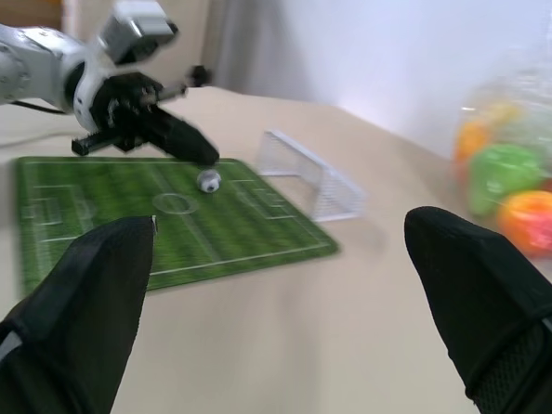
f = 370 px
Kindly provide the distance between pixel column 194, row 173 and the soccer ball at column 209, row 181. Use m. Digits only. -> 0.04
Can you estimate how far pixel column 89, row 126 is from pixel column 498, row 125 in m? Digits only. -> 0.46
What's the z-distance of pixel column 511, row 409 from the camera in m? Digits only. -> 0.06
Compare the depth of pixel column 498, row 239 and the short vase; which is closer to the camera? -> Not in frame
